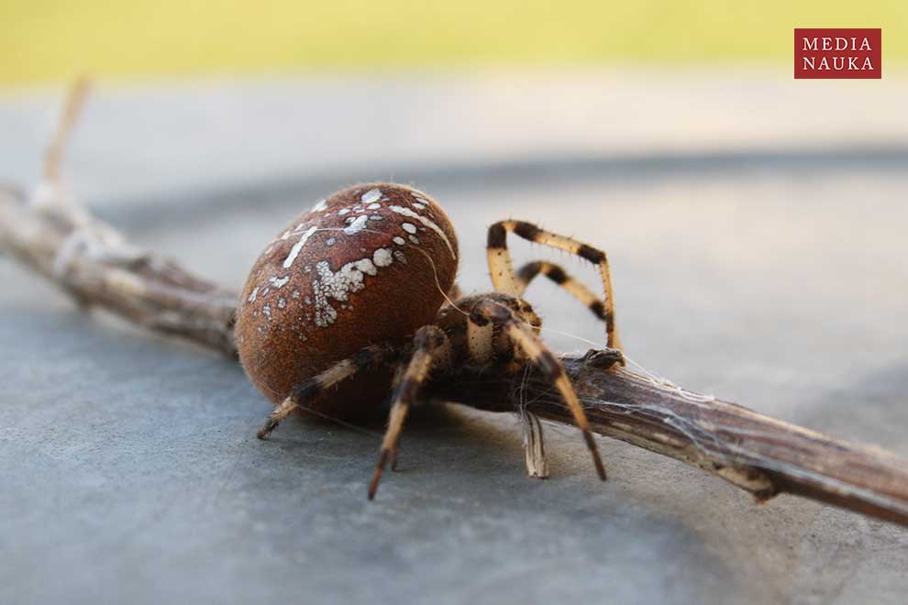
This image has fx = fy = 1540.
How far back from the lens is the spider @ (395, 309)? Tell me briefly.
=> Around 3.5 in.
